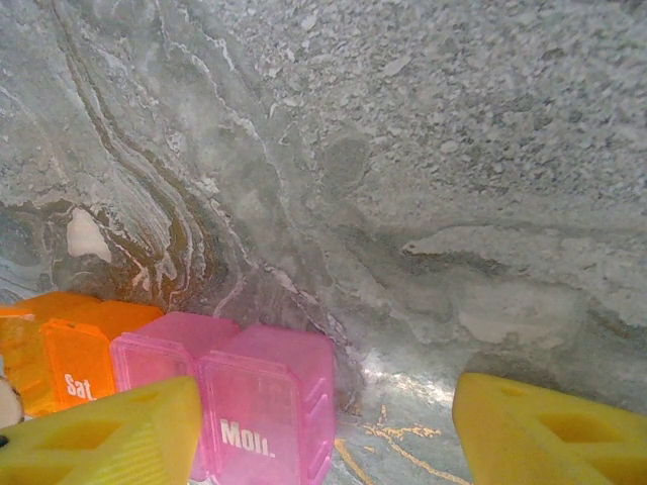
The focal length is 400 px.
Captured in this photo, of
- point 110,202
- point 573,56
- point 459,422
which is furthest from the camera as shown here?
point 110,202

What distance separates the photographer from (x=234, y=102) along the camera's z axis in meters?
0.101

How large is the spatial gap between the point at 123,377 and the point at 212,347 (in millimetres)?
30

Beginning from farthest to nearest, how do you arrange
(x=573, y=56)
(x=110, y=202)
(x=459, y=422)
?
1. (x=110, y=202)
2. (x=459, y=422)
3. (x=573, y=56)

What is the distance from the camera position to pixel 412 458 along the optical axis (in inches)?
4.05

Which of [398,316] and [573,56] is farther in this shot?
[398,316]

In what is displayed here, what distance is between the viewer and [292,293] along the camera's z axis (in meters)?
0.106

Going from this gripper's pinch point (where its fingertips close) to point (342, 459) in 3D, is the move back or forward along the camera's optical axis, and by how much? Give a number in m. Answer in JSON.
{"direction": "forward", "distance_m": 0.019}

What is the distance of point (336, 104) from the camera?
0.297 ft

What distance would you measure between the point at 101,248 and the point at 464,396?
120mm

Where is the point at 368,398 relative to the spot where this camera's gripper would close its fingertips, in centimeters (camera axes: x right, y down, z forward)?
(1.0, 0.6, 1.1)

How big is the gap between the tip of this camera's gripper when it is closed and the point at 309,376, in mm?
8

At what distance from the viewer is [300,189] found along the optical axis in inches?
3.88

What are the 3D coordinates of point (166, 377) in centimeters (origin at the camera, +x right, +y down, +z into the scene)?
(-4.0, 3.4, 9.9)

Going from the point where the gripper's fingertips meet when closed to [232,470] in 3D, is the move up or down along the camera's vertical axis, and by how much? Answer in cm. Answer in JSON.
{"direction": "down", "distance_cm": 2.1}

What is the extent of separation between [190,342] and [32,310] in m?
0.063

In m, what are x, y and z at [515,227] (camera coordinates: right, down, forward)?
(0.039, -0.003, 0.081)

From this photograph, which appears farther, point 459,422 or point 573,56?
point 459,422

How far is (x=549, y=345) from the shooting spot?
0.084 meters

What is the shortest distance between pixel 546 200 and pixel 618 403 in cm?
4.5

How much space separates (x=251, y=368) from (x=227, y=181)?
0.049 metres

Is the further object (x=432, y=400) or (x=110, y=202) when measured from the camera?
(x=110, y=202)

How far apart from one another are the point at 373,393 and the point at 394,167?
0.192 feet

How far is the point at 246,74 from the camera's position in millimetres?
98

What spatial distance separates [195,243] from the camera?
116 mm

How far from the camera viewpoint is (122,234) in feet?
0.417

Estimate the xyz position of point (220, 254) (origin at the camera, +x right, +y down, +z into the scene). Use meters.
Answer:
(-0.030, 0.003, 0.113)
